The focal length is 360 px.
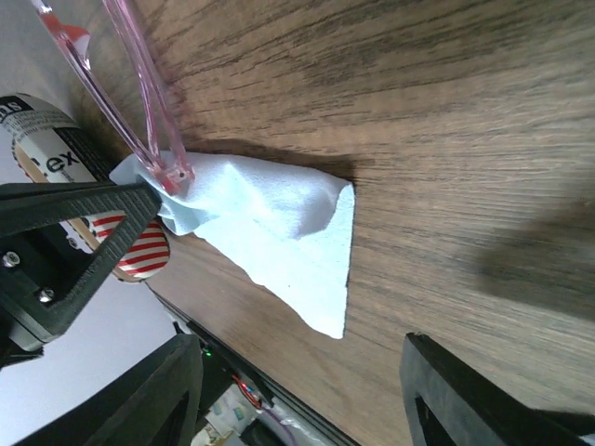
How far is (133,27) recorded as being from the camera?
13.1 centimetres

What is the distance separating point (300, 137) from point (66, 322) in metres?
0.14

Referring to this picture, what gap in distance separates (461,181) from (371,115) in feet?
0.08

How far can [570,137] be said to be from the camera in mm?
59

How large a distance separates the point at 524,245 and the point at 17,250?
18.9cm

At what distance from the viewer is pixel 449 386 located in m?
0.07

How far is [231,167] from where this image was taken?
0.435 feet

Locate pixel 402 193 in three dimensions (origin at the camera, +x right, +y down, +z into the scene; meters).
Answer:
(0.027, -0.007, 0.093)

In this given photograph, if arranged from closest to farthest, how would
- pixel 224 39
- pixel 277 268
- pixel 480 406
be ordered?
pixel 480 406 < pixel 224 39 < pixel 277 268

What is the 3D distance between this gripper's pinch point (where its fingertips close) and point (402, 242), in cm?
4.2

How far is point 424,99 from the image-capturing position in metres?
0.07

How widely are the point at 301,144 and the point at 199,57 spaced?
4.6cm

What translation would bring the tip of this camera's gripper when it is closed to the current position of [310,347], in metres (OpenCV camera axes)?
(0.007, 0.045, 0.134)

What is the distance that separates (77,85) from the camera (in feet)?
0.76

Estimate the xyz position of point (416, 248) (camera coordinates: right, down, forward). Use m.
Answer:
(0.034, 0.007, 0.102)

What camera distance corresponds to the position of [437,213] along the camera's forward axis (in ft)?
0.29

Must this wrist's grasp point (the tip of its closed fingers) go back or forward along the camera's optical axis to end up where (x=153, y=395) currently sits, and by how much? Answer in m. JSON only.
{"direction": "back", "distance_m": 0.027}

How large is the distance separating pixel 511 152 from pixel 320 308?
0.407ft

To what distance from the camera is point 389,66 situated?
0.07 m

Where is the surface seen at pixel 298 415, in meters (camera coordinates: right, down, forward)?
(0.004, 0.223, 0.416)

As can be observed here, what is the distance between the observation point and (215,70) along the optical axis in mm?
116

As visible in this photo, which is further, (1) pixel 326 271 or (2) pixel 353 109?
(1) pixel 326 271

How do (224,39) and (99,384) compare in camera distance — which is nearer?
(224,39)

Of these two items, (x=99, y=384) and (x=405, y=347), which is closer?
(x=405, y=347)

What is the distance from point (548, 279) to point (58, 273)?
19.7 cm

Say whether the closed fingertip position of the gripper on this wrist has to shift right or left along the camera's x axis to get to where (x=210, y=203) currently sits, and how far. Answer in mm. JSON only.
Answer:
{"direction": "left", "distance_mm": 38}

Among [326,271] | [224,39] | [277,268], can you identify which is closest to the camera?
[224,39]
